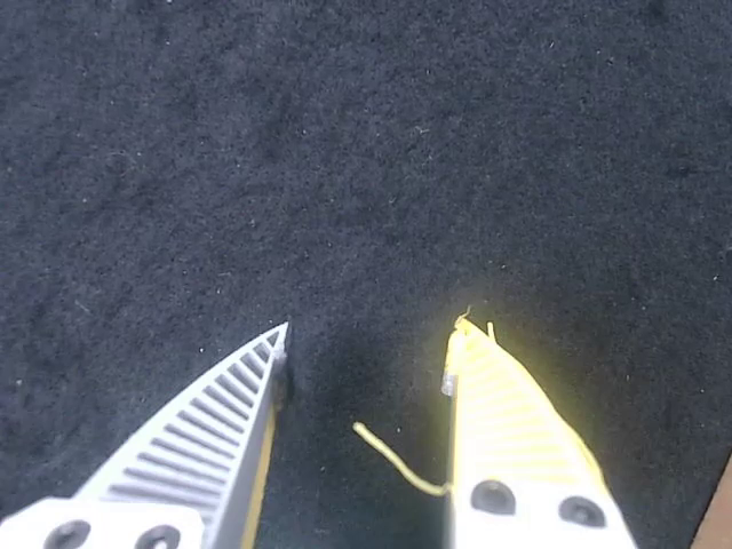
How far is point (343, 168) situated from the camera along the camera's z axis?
16.4 cm

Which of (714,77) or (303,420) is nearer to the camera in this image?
(303,420)

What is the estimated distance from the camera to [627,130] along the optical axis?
0.178 metres

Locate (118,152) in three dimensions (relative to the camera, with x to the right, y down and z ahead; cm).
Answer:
(-7.1, -3.5, 15.7)

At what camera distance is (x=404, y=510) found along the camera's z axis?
14.6cm

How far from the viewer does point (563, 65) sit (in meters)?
0.180

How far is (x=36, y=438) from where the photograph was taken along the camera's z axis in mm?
139

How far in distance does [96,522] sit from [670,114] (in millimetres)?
202

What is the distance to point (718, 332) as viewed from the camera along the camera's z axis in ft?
0.550

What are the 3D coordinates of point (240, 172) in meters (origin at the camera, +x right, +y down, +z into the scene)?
(-0.034, -0.029, 0.160)

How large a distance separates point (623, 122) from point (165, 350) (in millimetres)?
165

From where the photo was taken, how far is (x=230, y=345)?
5.88 inches

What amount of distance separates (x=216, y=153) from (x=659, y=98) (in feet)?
0.499

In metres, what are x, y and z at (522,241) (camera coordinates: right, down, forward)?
(0.054, -0.008, 0.166)

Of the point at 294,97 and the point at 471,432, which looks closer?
the point at 471,432

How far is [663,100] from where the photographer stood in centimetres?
18.2

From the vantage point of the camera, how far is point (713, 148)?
0.181 metres

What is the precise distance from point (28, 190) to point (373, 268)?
10.4 centimetres

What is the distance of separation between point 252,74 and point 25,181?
0.244 feet

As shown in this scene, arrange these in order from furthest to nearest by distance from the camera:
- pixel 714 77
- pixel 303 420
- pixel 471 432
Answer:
pixel 714 77
pixel 303 420
pixel 471 432

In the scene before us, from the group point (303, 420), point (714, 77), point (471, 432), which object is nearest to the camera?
point (471, 432)

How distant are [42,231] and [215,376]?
8.2cm
